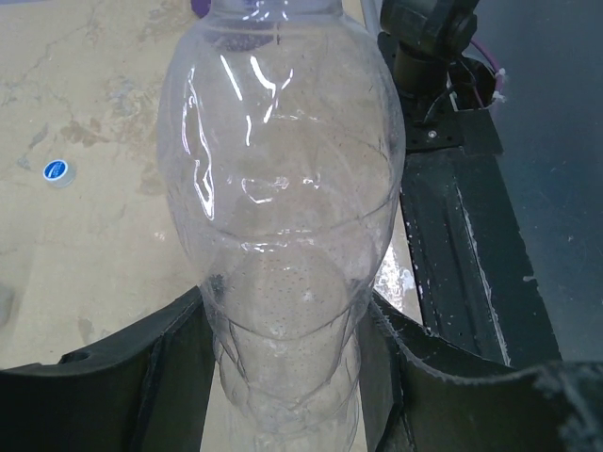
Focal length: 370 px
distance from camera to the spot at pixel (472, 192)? 0.390 m
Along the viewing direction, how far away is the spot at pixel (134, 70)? 0.511 m
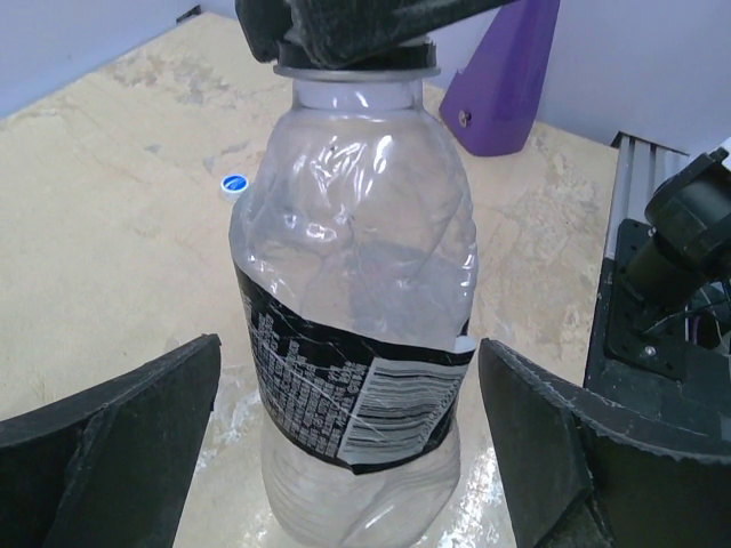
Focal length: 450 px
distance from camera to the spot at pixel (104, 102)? 0.564 m
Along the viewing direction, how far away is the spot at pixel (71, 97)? 0.564 m
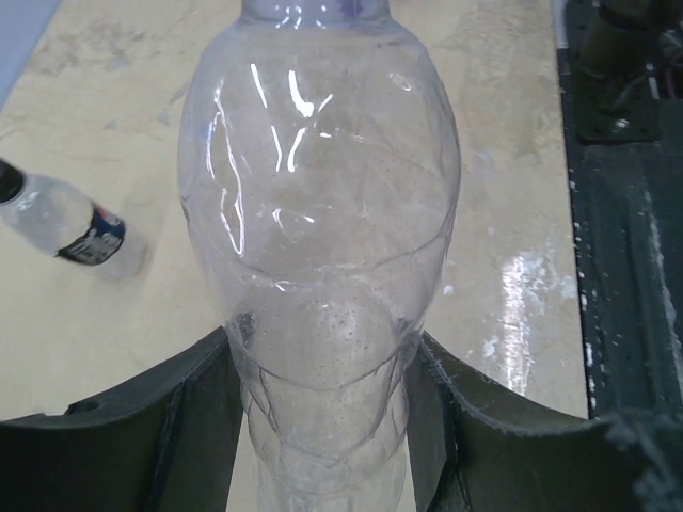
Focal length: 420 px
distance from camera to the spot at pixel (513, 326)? 0.345 m
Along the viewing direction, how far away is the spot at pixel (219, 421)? 0.106 m
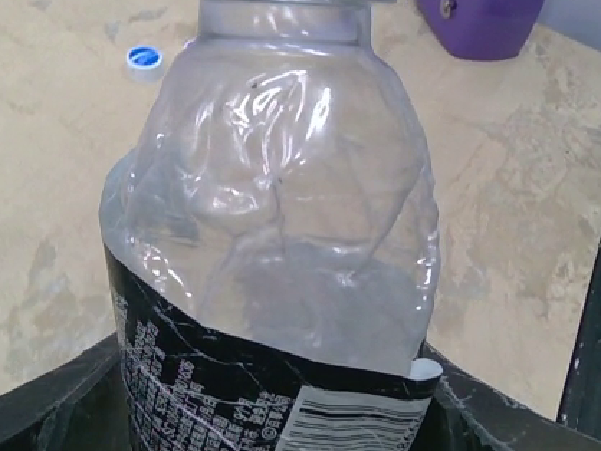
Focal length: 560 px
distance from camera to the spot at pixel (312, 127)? 0.090 m
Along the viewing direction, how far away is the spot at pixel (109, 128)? 0.429 m
